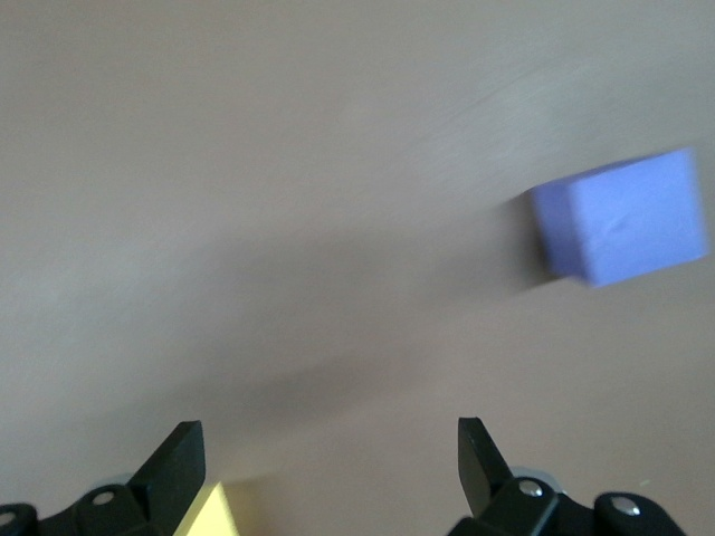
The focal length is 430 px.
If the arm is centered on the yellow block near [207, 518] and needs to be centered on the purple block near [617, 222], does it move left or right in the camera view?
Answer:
right
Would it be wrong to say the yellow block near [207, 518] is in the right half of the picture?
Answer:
yes
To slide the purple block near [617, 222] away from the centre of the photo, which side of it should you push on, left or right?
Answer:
left
